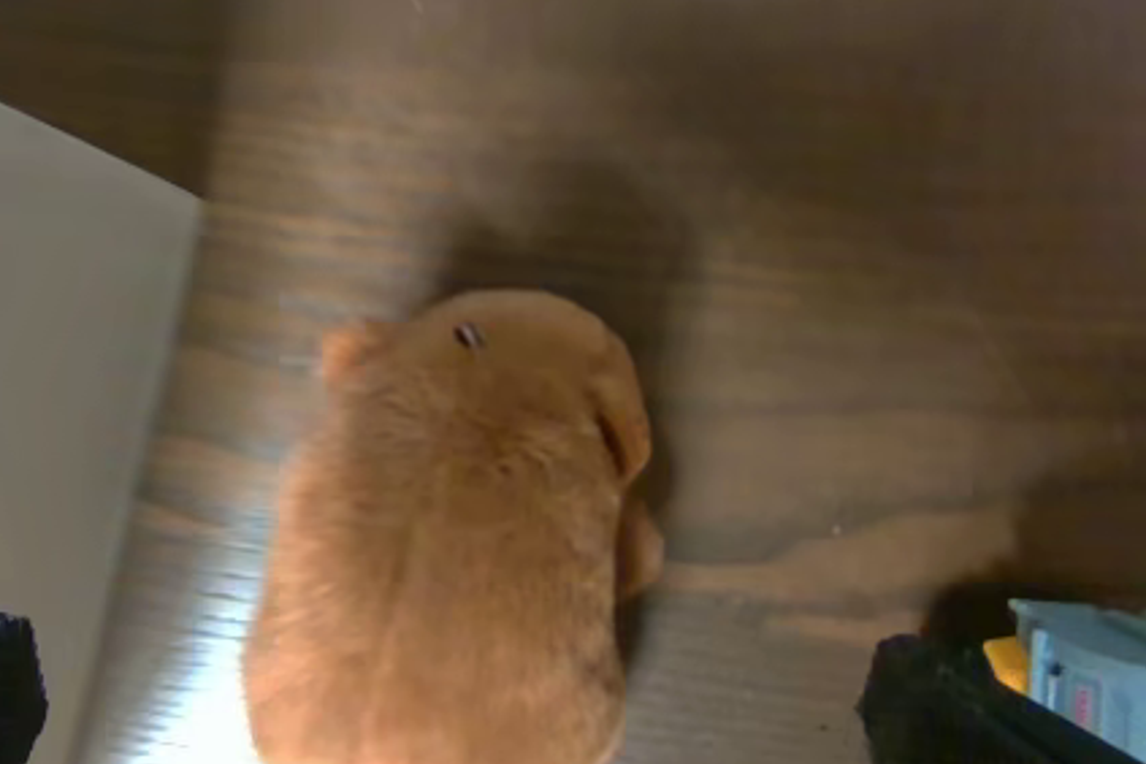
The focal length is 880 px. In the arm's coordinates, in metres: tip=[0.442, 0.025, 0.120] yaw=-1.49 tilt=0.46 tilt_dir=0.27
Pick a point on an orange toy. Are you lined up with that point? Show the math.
Orange toy: at (467, 540)
Going straight down, the gripper lands at: (477, 578)
Offset right in the picture ~ -0.001 m
Offset up in the picture ~ 0.007 m
Picture right, in the arm's axes = (cos(yaw), sin(yaw)) = (cos(-1.49), sin(-1.49)) = (0.081, -0.997)
Picture up, in the arm's axes = (-sin(yaw), cos(yaw)) = (0.997, 0.081)
Move = offset right * picture right + offset up * picture up = -0.001 * (0.081, -0.997) + 0.007 * (0.997, 0.081) = (0.007, 0.002) m
Goal = tip + move = (0.442, 0.025) + (0.007, 0.002) = (0.449, 0.027) m
Length of the move = sqrt(0.007**2 + 0.002**2) = 0.007 m
Lined up (within 0.02 m)? 0.007 < 0.02, so yes
